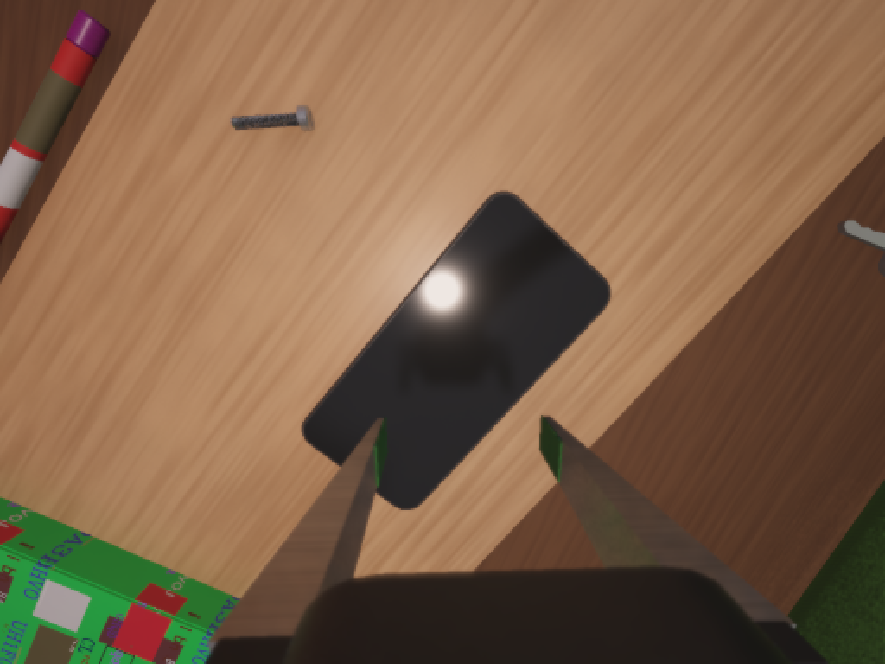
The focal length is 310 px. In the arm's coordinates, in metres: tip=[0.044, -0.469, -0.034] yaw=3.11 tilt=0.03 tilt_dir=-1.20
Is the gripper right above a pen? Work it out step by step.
Pen: pixel (49, 113)
Where the gripper would land: (459, 402)
Offset right in the image ≈ -0.178 m
Offset up in the image ≈ 0.134 m
Image right, in the arm's axes = (cos(yaw), sin(yaw)) = (cos(3.11), sin(3.11)) = (-1.000, 0.032)
Image up, in the arm's axes = (-sin(yaw), cos(yaw)) = (-0.032, -1.000)
Move = offset right * image right + offset up * image up = -0.178 * (-1.000, 0.032) + 0.134 * (-0.032, -1.000) = (0.174, -0.140) m
New position = tip + move = (0.044, -0.469) + (0.174, -0.140) = (0.218, -0.609) m
Distance to move = sqrt(0.174^2 + (-0.140)^2) = 0.223 m
Lined up (within 0.02 m)? 0.223 >= 0.02, so no
